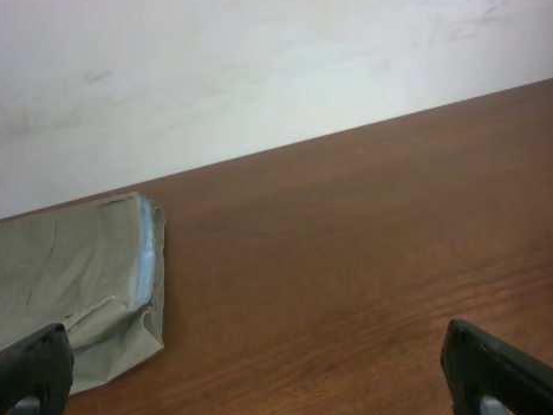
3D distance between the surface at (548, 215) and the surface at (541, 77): 496 mm
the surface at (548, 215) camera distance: 405 mm
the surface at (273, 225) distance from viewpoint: 458 mm
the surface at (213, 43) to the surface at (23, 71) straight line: 258 mm
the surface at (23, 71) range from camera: 491 mm
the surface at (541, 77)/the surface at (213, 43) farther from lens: The surface at (541, 77)
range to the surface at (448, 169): 515 mm
